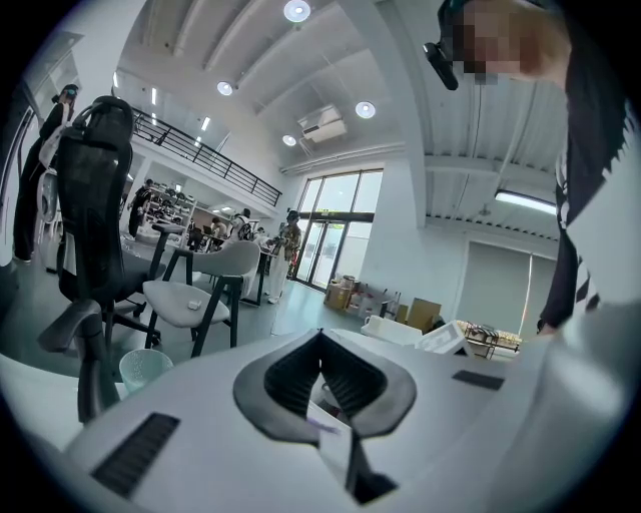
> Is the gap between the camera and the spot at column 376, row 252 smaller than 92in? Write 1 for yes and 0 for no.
0
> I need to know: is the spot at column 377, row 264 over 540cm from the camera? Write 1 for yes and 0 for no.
0
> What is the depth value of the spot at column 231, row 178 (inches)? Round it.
It's 181in away.
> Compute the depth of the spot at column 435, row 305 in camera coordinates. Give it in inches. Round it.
About 105in.
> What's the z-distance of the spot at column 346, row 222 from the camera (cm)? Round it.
Somewhere near 465cm.
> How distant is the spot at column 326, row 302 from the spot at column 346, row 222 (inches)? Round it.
Roughly 99in.
